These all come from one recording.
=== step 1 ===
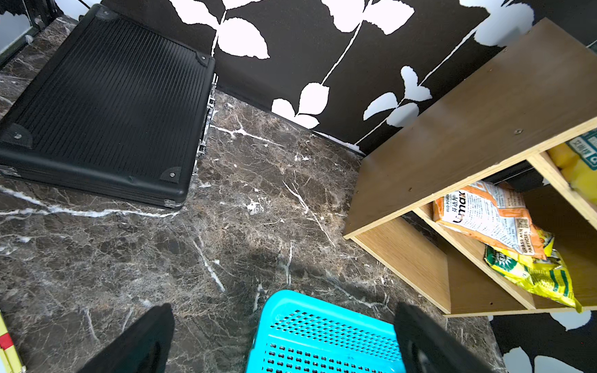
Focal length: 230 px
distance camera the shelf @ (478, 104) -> roughly 0.388 meters
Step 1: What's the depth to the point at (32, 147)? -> roughly 0.235 meters
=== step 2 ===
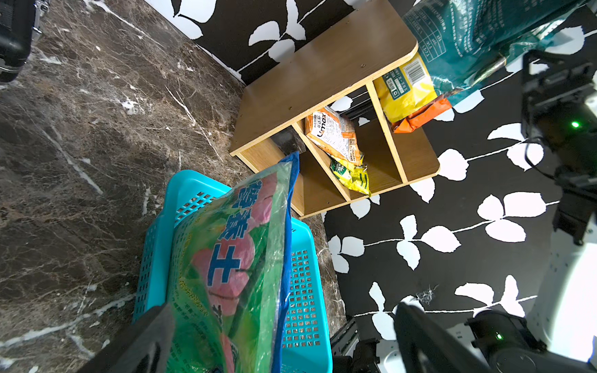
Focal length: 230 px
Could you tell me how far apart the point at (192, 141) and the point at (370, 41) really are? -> roughly 0.375 meters
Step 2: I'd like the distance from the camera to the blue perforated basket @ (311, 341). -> roughly 0.432 meters
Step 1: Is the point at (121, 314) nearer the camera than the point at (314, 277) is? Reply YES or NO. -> YES
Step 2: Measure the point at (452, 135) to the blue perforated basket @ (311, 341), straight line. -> roughly 0.775 meters
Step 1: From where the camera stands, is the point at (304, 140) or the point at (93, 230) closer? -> the point at (93, 230)
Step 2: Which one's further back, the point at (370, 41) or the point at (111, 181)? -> the point at (370, 41)
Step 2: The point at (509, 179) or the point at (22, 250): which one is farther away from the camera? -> the point at (509, 179)
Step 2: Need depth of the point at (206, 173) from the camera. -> roughly 0.432 meters
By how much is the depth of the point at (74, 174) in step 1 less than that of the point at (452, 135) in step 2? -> 0.572 meters
